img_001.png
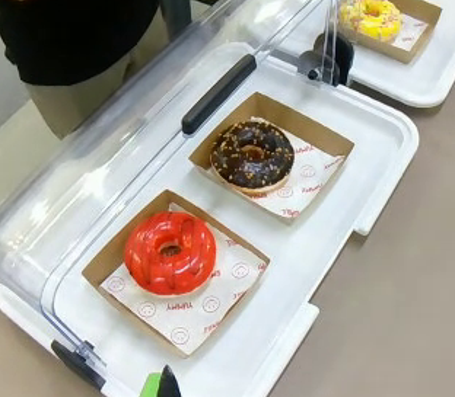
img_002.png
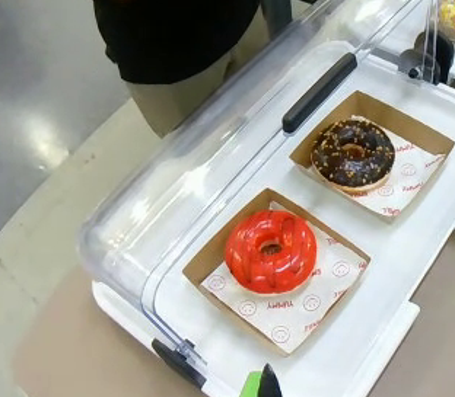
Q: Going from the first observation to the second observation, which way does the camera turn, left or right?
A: Left.
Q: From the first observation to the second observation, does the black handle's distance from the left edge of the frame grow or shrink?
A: Grow.
